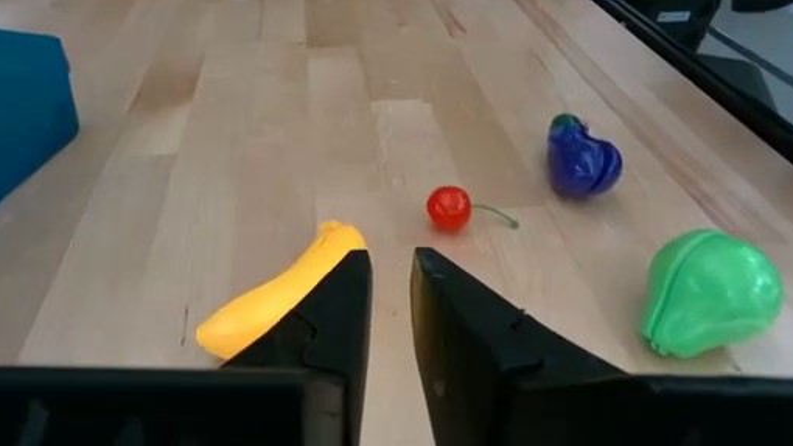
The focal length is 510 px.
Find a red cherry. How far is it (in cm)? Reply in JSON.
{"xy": [451, 209], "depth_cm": 28.0}
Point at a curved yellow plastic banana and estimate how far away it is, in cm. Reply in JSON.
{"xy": [251, 316], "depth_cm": 21.5}
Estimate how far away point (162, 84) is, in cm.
42.2
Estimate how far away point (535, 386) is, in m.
0.053
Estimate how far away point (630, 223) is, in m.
0.298
